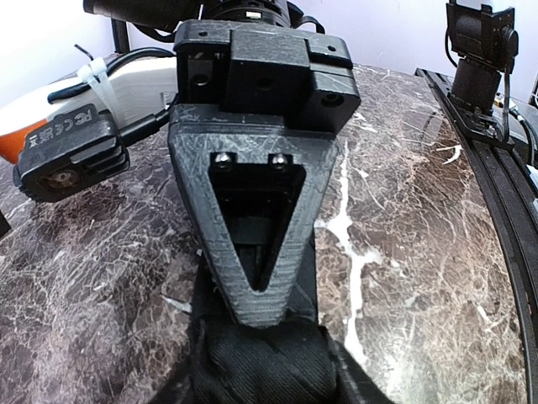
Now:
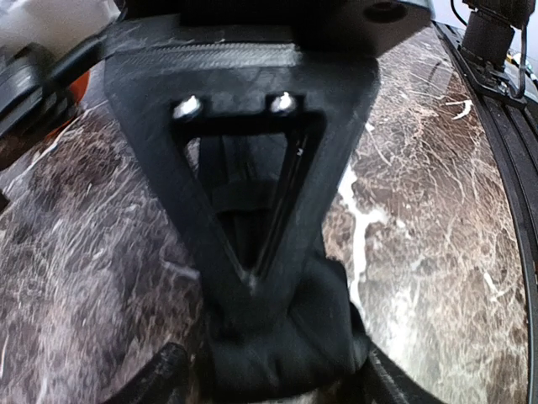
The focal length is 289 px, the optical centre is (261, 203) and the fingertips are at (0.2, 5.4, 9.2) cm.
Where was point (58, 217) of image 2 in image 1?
[59, 249]
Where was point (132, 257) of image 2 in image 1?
[133, 292]
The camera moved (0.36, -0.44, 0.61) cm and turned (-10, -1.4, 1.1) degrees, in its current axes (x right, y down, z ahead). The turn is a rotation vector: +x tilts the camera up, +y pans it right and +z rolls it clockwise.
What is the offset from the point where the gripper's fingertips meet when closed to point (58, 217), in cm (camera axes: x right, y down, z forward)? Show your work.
Match in image 1: (59, 249)
Lens distortion: too large to triangulate
Depth ≈ 14.1 cm
Right of the camera ≈ -12.0 cm
Down from the camera ≈ 0.8 cm
Offset = (right, down, depth) − fingertips = (-12.0, 0.8, 14.1) − (0.2, 5.4, 9.2) = (-12.2, -4.6, 4.9) cm
Would closing now pinch that exact spot? no
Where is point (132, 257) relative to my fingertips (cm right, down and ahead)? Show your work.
Match in image 1: (133, 292)
Lens distortion: too large to triangulate
Depth ≈ 12.5 cm
Right of the camera ≈ -6.1 cm
Down from the camera ≈ 2.5 cm
Offset = (right, down, depth) − fingertips = (-6.1, 2.5, 12.5) − (0.2, 5.4, 9.2) = (-6.3, -2.9, 3.3) cm
Would closing now pinch that exact spot? no
